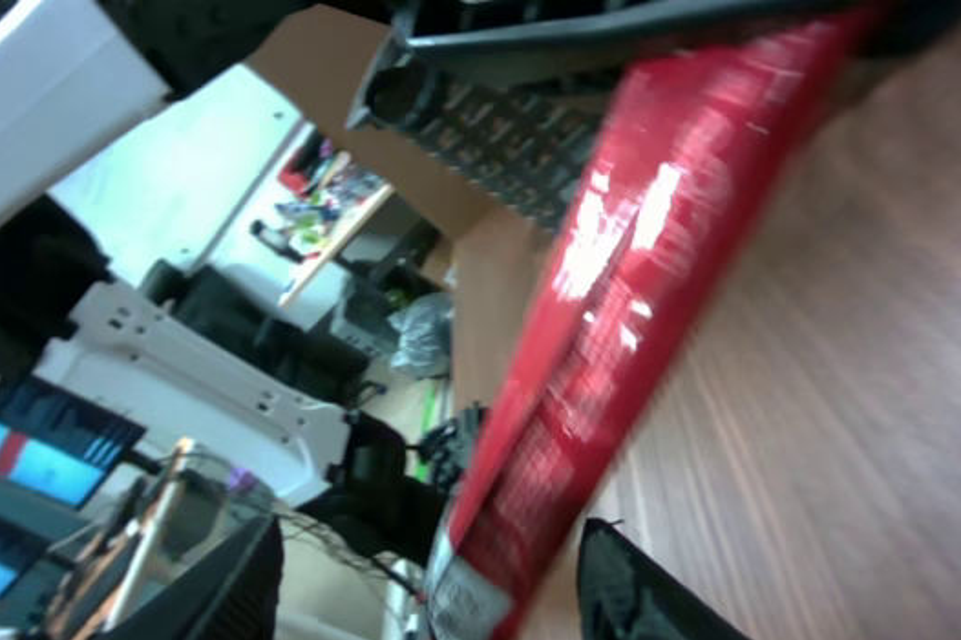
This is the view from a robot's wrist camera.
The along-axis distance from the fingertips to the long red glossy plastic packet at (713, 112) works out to 7 mm.
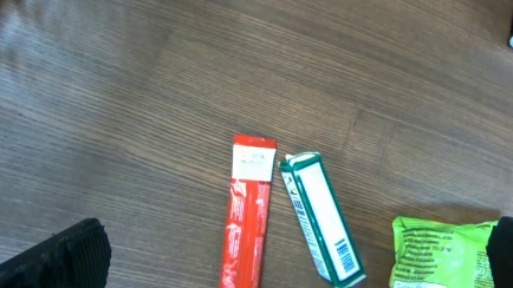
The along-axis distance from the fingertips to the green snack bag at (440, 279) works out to 142 mm.
